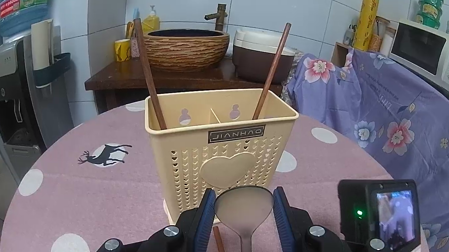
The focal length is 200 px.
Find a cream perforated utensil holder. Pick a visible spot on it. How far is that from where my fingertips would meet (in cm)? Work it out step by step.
Where the fingertips would meet: at (244, 194), depth ≈ 13.1 cm
Cream perforated utensil holder: at (221, 148), depth ≈ 17.8 cm
Ahead = object depth - fingertip depth = 17.8 - 13.1 = 4.7 cm
Right of the fingertips ≈ -2.0 cm
Down from the fingertips ≈ -2.9 cm
Distance = √(ahead² + right² + down²) = √(4.7² + (-2.0)² + (-2.9)²) = 5.9 cm
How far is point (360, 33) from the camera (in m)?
0.895
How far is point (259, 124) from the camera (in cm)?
17.9
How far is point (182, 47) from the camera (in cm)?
64.2
